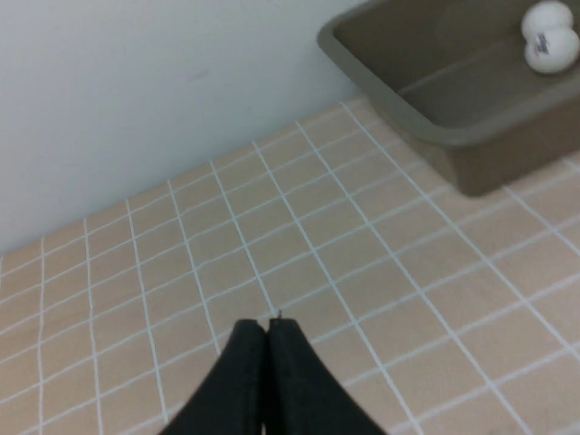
How far does point [564, 217] lie from the point of view of this shot, in cm? Round it. Number only.
Answer:
36
How far does point [293, 259] lie from the point of view of this shot, in cm? Round it. Number only.
Answer:
40
How far does point [489, 399] lie from the point of view of this shot, in cm? Round it. Number only.
Answer:
30
How far does point [115, 42] lie from the point of view of this shot, in cm? Round it. Number only.
Answer:
47
